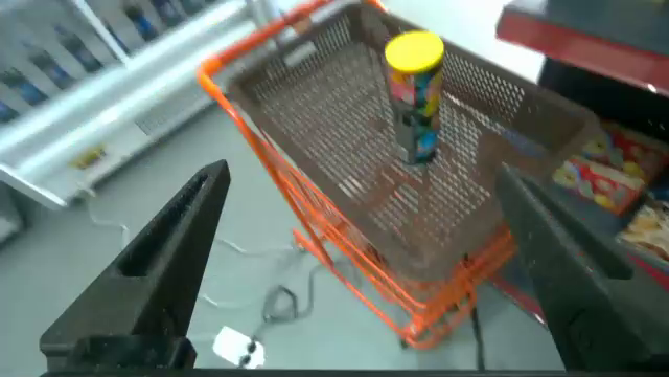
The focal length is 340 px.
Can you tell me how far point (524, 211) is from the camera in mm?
106
